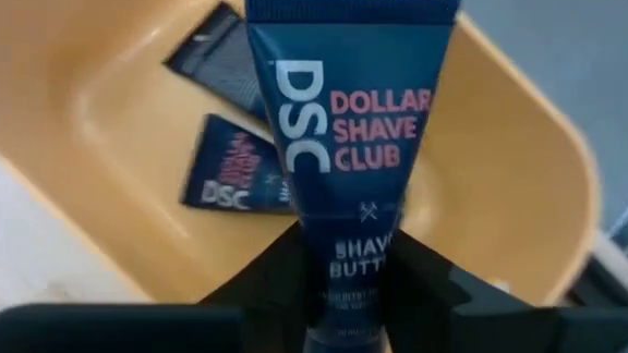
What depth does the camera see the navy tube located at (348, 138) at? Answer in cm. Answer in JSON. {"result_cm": 7.0}
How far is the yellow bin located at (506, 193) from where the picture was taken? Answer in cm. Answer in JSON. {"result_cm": 14.2}
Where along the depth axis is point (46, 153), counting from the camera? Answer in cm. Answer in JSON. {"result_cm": 13.9}
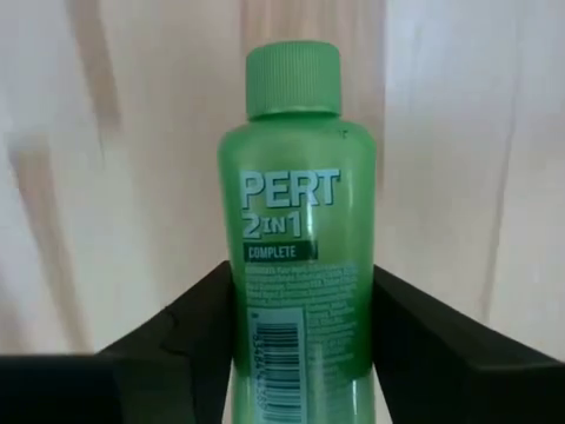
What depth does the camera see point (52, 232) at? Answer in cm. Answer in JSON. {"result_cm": 13.8}
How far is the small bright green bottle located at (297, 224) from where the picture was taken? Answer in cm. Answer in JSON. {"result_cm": 8.0}
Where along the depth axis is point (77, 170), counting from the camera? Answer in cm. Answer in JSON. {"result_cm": 13.1}
